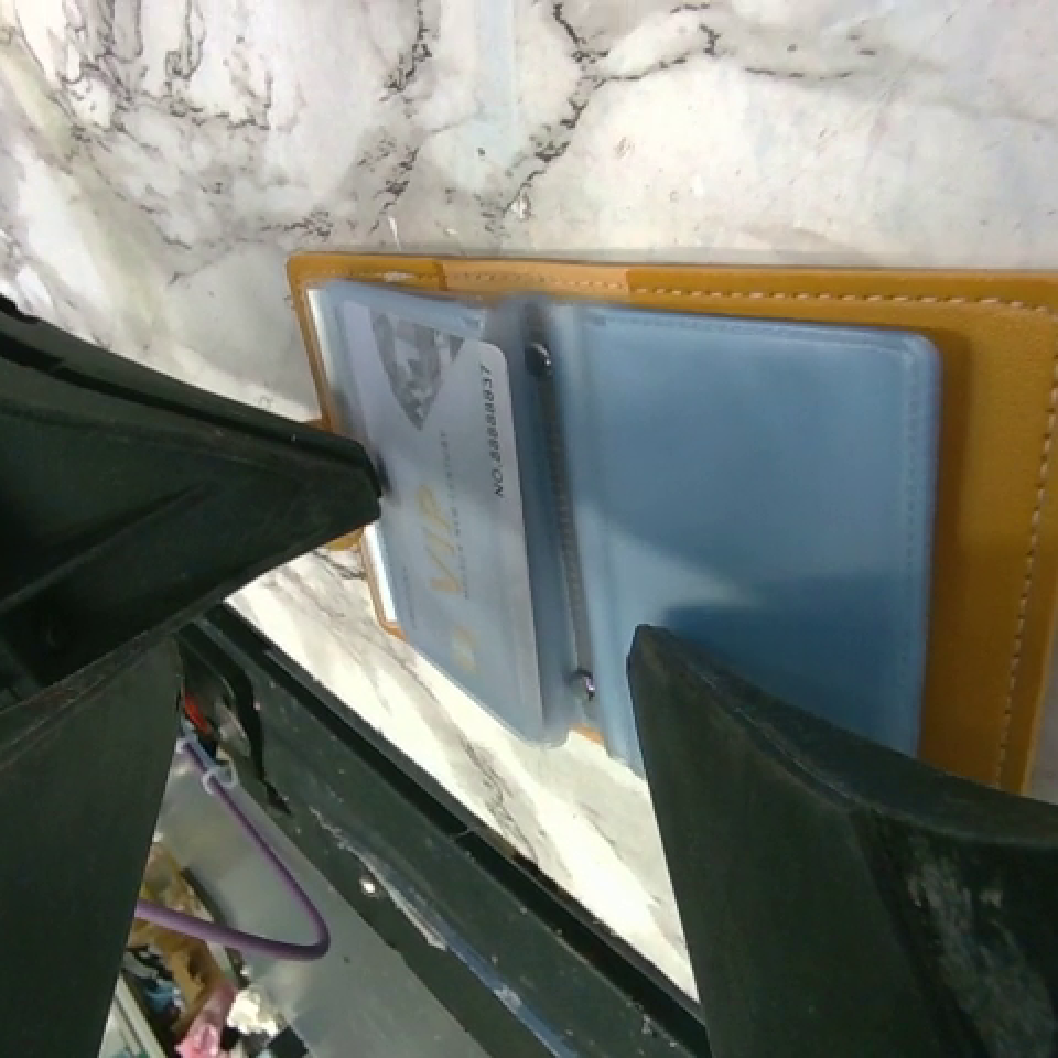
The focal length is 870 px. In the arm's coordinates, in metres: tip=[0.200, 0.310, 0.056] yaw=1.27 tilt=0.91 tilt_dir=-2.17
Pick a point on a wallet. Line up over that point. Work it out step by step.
Wallet: at (600, 472)
Going straight down, the gripper lands at: (527, 576)
Gap right in the picture ~ 0.011 m
Gap up in the picture ~ 0.026 m
Picture right, in the arm's axes = (cos(yaw), sin(yaw)) = (cos(1.27), sin(1.27)) = (0.296, 0.955)
Picture up, in the arm's axes = (-sin(yaw), cos(yaw)) = (-0.955, 0.296)
Move = gap right * picture right + gap up * picture up = 0.011 * (0.296, 0.955) + 0.026 * (-0.955, 0.296) = (-0.022, 0.018) m
New position = tip + move = (0.200, 0.310) + (-0.022, 0.018) = (0.178, 0.328) m
Length of the move = sqrt((-0.022)**2 + 0.018**2) = 0.028 m
Lined up before moving (within 0.02 m)? 0.028 >= 0.02, so no
